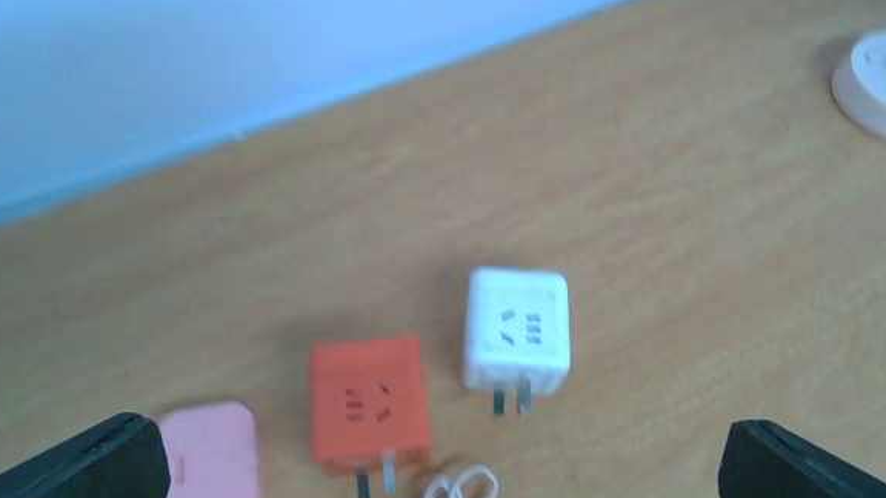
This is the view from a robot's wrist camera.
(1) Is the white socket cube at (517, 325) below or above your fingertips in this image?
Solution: Above.
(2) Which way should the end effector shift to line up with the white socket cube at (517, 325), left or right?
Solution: Right.
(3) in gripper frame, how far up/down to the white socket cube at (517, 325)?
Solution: 11.6 cm down.
